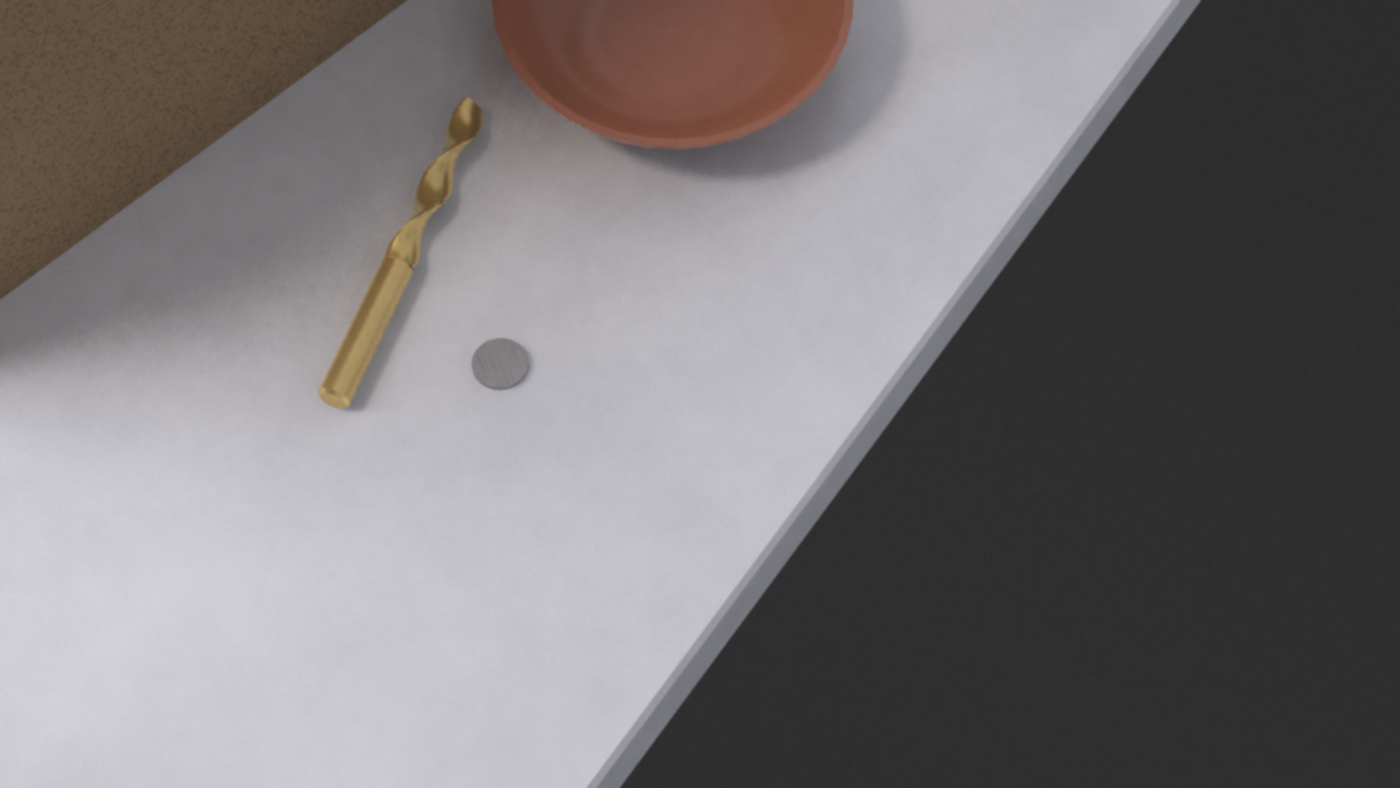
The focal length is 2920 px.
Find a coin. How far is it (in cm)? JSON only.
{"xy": [500, 364], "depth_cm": 93.2}
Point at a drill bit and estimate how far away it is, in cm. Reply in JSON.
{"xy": [397, 264], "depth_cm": 93.9}
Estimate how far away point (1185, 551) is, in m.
1.888
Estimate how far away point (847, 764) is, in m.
1.815
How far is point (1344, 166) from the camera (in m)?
2.031
